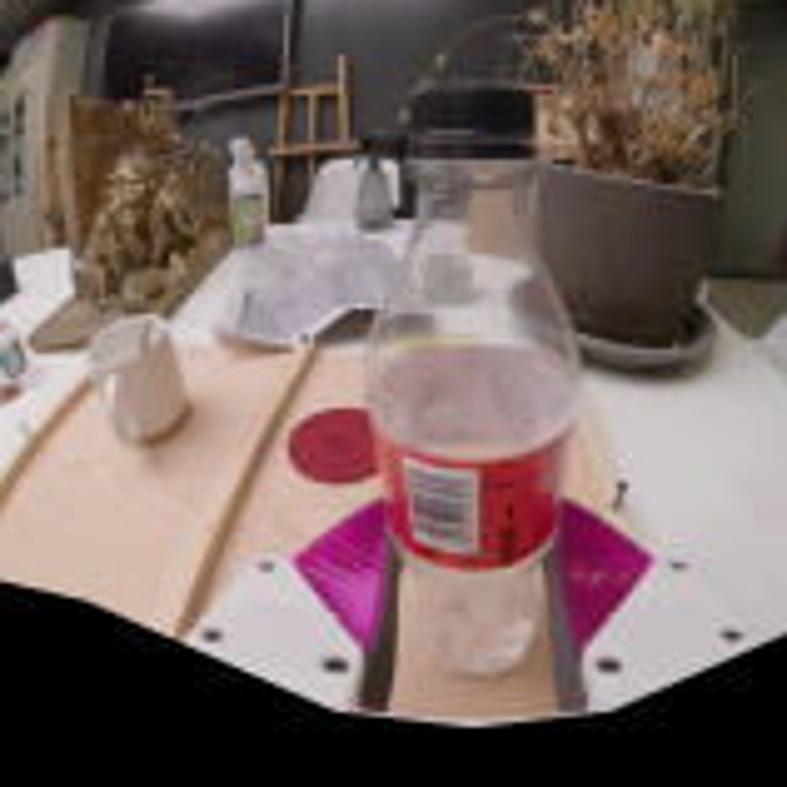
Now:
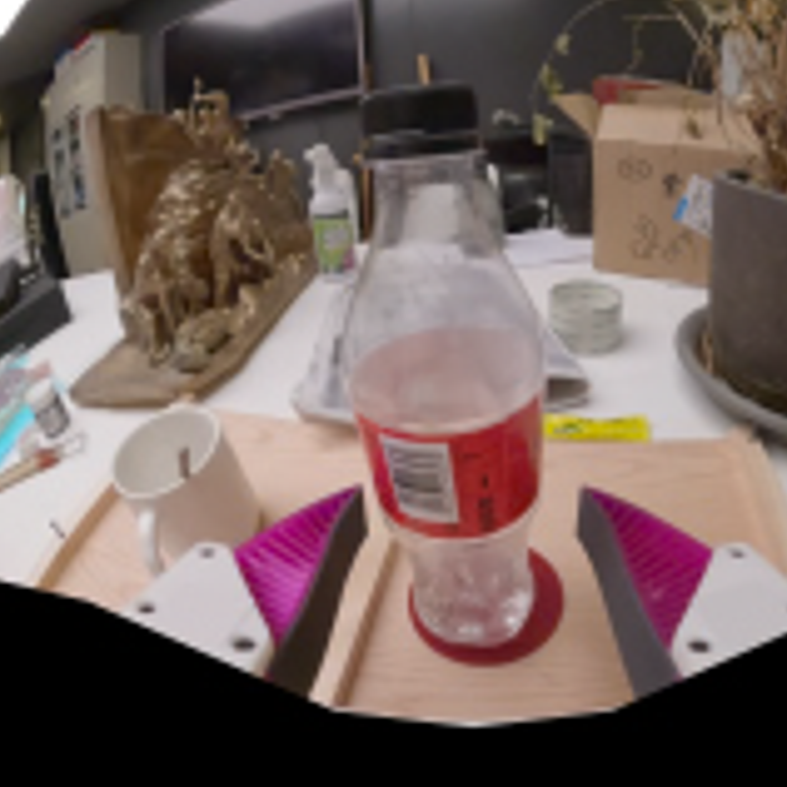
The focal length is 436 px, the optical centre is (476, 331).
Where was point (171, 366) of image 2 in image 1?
[118, 310]
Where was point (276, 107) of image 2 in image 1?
[202, 100]
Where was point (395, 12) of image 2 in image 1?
[324, 12]
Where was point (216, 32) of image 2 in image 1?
[158, 23]
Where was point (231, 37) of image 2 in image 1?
[170, 29]
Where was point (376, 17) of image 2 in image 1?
[304, 17]
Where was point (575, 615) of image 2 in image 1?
hidden
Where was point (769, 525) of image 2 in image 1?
hidden
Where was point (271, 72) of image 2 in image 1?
[202, 65]
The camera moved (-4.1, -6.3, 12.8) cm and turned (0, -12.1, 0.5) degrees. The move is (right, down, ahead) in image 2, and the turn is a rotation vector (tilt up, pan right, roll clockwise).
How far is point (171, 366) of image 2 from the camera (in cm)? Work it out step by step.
Match in image 1: (118, 310)
Lens distortion: too large to triangulate
Depth ≈ 40.4 cm
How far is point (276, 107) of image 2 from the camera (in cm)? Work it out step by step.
Match in image 1: (202, 100)
Lens distortion: too large to triangulate
Depth ≈ 201.3 cm
